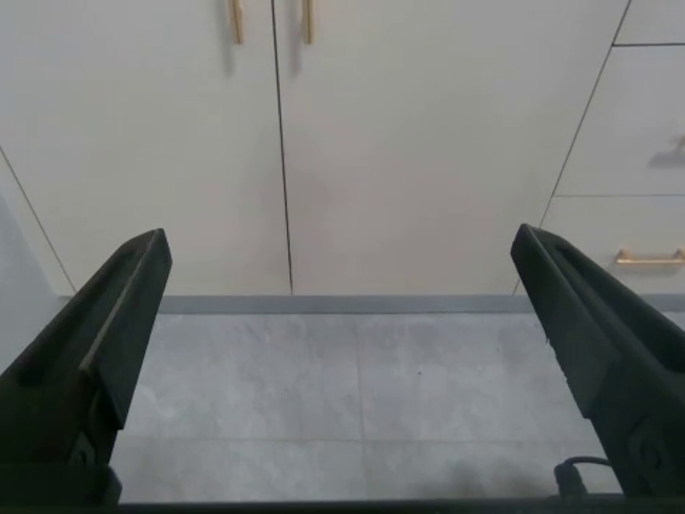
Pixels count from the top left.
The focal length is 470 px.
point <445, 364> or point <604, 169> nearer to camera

Point <604, 169>

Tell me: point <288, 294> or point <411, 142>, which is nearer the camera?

Point <411, 142>

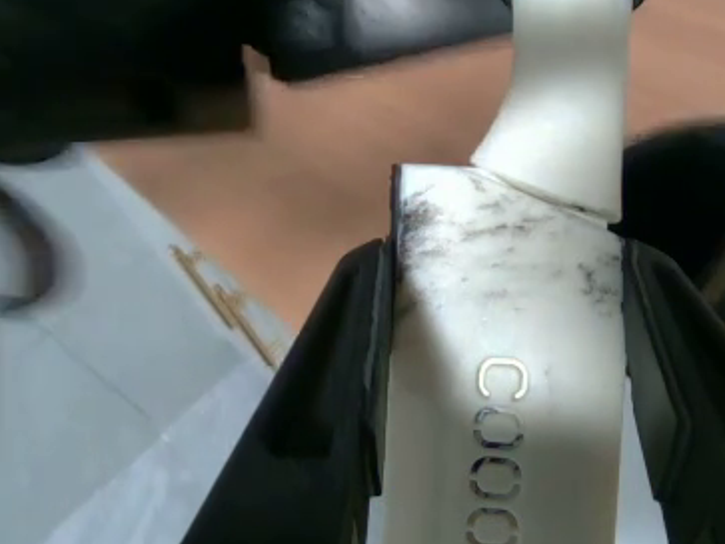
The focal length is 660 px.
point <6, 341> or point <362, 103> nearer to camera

Point <362, 103>

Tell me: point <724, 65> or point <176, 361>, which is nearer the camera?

Point <724, 65>

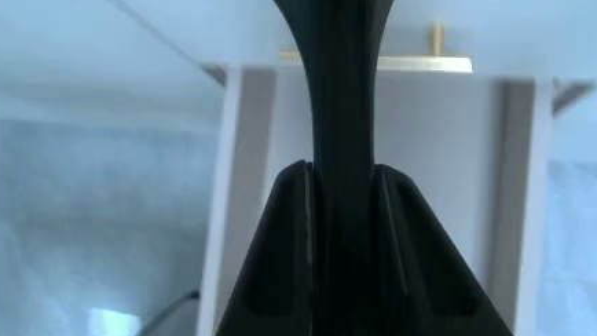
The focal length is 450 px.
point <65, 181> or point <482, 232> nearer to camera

Point <482, 232>

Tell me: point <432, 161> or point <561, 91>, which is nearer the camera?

Point <561, 91>

